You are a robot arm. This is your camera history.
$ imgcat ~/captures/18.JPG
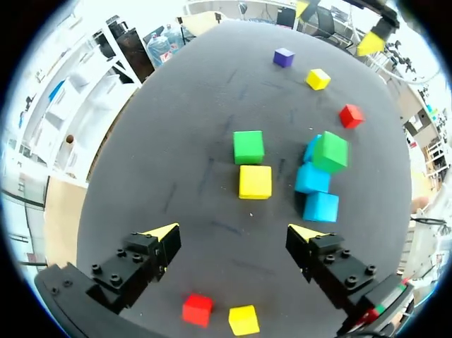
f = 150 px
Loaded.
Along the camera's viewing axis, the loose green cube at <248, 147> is 15.5 centimetres out.
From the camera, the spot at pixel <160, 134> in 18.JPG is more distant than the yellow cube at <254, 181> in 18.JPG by 5.3 centimetres.
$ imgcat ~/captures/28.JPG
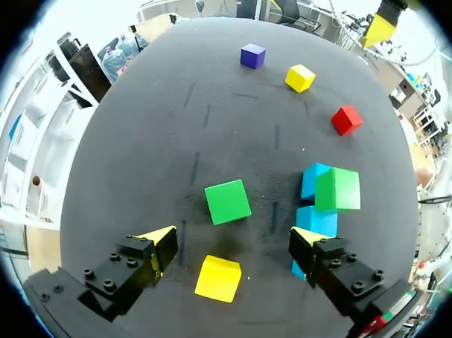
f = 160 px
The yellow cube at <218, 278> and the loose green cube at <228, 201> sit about 6.1 centimetres from each other.
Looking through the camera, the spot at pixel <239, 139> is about 16.9 centimetres away.
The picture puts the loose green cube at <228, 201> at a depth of 11.7 centimetres.
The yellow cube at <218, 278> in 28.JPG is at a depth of 9.6 centimetres.
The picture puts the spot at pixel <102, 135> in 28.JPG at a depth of 17.4 centimetres.
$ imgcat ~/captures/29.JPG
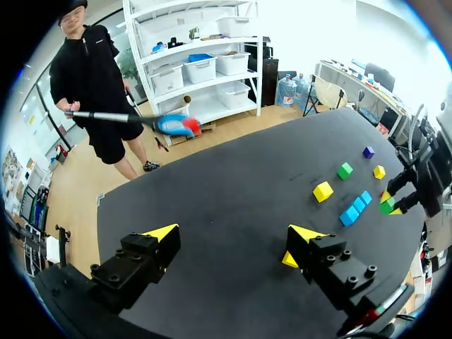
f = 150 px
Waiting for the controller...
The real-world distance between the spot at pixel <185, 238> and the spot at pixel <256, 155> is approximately 25.9 centimetres.
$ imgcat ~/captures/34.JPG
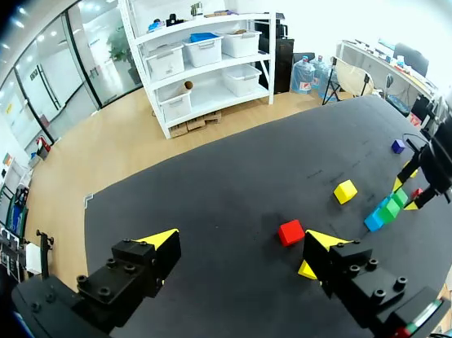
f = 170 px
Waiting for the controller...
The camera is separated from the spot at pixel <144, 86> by 112.3 centimetres.
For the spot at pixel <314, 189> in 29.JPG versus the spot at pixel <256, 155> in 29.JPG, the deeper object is the spot at pixel <256, 155> in 29.JPG.
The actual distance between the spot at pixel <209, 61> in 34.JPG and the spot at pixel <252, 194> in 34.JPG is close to 128.1 centimetres.
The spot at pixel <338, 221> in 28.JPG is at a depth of 13.6 centimetres.
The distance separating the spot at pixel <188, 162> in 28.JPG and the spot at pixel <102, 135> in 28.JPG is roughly 15.0 centimetres.
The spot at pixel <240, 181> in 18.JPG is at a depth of 14.6 centimetres.
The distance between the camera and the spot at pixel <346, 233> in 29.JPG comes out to 23.4 centimetres.
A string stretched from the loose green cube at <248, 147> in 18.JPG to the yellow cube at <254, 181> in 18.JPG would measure 3.8 centimetres.
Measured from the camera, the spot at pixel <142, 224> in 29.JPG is 27.5 centimetres away.
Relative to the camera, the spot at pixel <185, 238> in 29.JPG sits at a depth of 25.9 centimetres.
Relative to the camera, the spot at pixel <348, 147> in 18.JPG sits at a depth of 18.3 centimetres.
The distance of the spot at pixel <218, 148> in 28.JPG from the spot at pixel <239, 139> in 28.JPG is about 2.5 centimetres.
